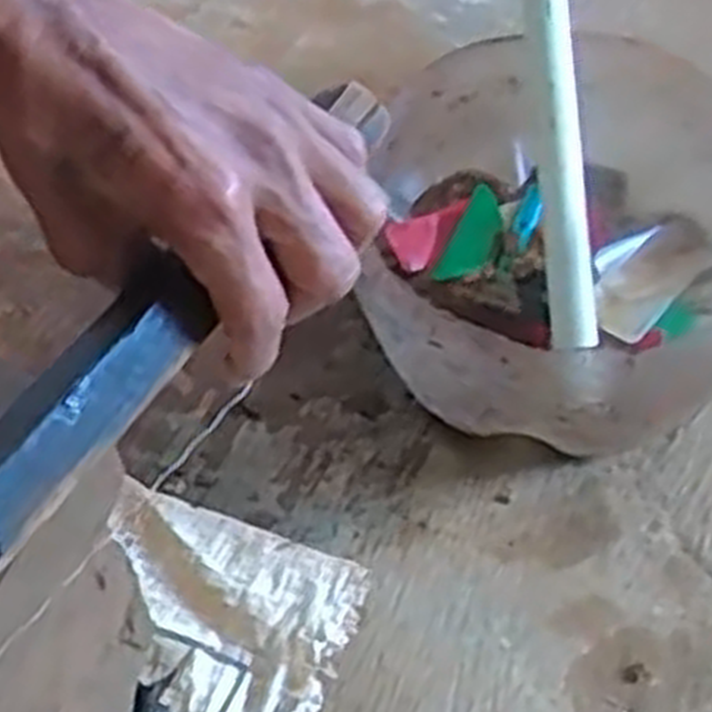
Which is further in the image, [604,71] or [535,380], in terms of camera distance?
[604,71]

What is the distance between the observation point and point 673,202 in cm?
74.8

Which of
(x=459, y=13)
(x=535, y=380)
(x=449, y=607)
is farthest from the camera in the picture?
(x=459, y=13)

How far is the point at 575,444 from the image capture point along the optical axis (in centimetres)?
61.9

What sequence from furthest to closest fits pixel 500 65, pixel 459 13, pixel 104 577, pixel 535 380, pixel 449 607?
pixel 459 13 > pixel 500 65 > pixel 449 607 > pixel 535 380 > pixel 104 577

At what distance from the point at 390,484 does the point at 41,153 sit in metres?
0.365

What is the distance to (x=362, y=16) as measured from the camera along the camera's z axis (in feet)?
3.019

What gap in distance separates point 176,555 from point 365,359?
0.171 metres

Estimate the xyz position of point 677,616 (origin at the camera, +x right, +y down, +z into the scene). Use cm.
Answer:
(17.1, 13.8, 61.9)

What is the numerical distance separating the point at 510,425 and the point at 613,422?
53 millimetres

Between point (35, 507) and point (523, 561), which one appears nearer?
point (35, 507)

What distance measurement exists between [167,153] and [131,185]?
0.58 inches

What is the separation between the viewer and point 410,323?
599mm

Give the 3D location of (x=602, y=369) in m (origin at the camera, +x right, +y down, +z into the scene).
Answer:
(0.121, 0.007, 0.564)

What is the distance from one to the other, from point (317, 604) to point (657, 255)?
0.992 feet

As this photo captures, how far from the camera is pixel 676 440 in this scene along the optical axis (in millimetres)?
672

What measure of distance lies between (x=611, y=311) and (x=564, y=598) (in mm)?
180

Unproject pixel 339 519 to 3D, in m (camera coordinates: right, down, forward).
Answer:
(-0.009, 0.092, 0.663)

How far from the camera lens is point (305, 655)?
599 mm

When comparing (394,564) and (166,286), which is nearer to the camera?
(166,286)

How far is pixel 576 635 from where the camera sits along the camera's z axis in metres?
0.615

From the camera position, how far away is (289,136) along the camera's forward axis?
1.200 ft

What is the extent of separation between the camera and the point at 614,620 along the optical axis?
0.619 meters
